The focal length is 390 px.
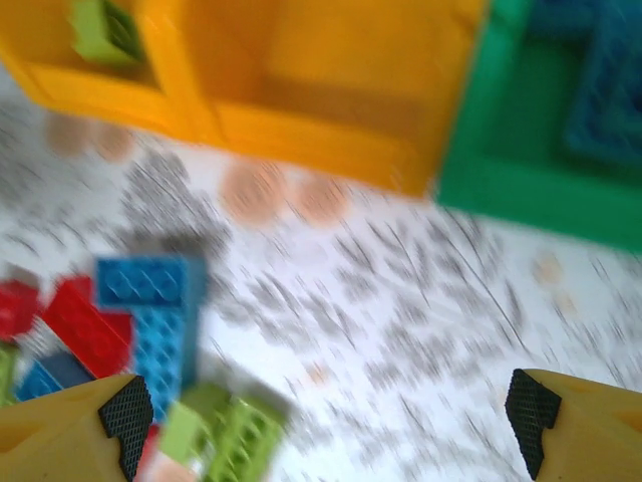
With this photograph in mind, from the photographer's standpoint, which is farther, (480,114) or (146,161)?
(146,161)

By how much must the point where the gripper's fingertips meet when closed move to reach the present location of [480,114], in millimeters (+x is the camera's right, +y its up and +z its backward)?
(56, 81, -48)

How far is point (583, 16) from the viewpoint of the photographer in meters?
0.17

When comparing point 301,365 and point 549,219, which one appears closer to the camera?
point 549,219

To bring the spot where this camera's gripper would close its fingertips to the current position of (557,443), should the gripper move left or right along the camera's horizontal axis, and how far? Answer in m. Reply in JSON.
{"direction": "right", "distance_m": 0.044}

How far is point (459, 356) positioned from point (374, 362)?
0.145ft

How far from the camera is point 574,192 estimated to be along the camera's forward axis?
0.484ft

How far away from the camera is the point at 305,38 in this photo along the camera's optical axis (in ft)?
0.71

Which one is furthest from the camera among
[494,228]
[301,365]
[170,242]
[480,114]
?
[170,242]

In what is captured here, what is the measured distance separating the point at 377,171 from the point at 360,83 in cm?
6.4

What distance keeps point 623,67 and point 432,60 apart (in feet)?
0.27

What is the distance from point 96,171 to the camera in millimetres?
260

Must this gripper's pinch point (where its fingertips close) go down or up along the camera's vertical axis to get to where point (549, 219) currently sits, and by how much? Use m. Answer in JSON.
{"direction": "up", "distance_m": 0.044}

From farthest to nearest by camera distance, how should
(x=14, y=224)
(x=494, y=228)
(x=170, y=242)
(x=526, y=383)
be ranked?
(x=14, y=224) → (x=170, y=242) → (x=494, y=228) → (x=526, y=383)

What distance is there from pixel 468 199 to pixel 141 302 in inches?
7.29

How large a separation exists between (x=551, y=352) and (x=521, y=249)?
0.05 meters

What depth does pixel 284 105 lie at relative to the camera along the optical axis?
22.1cm

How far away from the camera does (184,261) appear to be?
21.6 centimetres

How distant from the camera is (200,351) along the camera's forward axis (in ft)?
0.79

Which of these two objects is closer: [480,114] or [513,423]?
[513,423]

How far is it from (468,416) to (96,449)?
0.18 metres

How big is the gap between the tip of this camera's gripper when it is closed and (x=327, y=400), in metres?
0.14

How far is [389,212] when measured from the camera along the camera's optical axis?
0.21 metres

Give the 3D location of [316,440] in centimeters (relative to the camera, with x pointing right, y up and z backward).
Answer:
(-0.4, -11.3, -22.0)

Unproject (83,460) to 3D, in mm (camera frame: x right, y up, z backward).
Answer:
(-43, -40, -70)

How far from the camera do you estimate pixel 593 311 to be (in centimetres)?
18.4

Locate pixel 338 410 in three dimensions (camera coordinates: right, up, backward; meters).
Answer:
(0.008, -0.094, -0.217)
